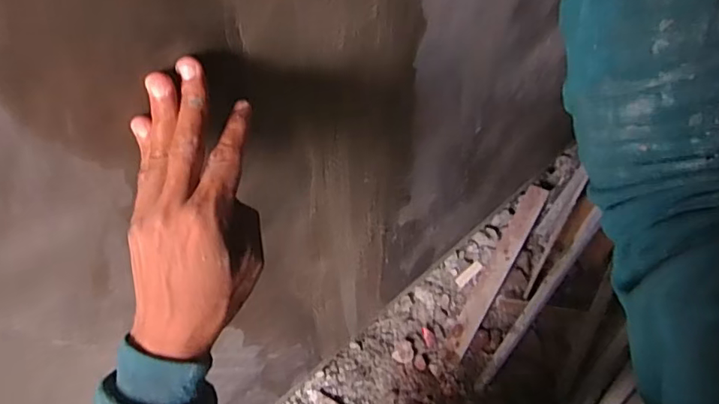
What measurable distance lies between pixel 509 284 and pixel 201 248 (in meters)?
1.306

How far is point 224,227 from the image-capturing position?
344 mm

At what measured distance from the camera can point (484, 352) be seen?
56.99 inches

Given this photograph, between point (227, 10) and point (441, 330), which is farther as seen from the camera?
point (441, 330)

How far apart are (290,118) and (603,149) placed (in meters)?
0.269

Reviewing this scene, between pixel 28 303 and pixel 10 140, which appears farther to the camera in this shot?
pixel 28 303

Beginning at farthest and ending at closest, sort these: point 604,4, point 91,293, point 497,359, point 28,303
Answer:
1. point 497,359
2. point 91,293
3. point 28,303
4. point 604,4

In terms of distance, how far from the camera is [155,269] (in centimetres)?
33.9

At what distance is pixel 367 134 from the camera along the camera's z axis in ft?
2.045

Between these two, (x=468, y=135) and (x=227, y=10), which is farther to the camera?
(x=468, y=135)

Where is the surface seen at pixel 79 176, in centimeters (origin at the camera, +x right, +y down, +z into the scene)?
(-18.9, -1.7, 36.2)

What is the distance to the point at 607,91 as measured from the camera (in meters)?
0.299

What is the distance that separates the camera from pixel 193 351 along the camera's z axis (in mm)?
339

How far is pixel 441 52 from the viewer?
613 mm

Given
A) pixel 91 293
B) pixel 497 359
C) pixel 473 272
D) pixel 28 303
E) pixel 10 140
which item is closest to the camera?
pixel 10 140

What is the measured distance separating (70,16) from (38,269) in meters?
0.209

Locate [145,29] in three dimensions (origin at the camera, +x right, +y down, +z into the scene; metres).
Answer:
(-0.127, -0.103, 0.320)

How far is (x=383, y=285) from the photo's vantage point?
1.171 meters

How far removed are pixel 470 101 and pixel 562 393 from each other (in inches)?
40.43

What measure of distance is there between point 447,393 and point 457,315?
0.211 metres

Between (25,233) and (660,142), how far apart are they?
15.86 inches

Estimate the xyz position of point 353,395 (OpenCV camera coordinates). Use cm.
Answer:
(-1.7, 51.3, 142.3)

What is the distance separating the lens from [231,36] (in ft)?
1.205
